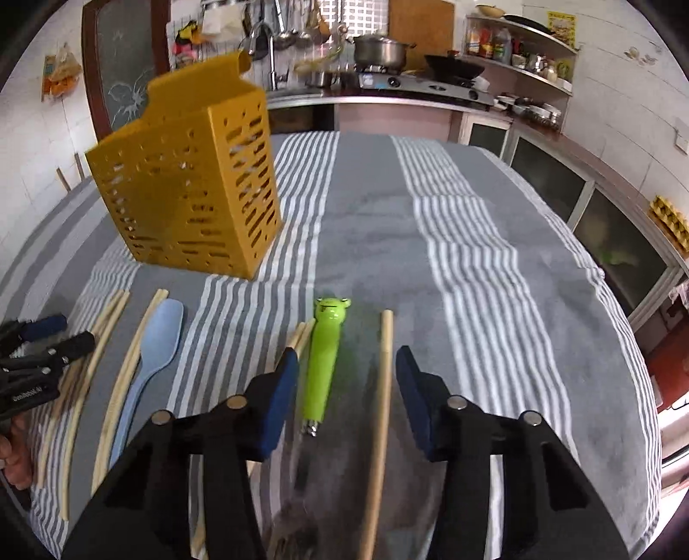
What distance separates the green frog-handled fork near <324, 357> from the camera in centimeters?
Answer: 14.6
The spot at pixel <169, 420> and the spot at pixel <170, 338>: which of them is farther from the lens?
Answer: spot at pixel <170, 338>
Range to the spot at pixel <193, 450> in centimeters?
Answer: 6.2
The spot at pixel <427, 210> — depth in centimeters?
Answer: 25.3
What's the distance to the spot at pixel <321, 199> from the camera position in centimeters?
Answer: 26.5
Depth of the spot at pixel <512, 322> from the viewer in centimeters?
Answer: 16.3
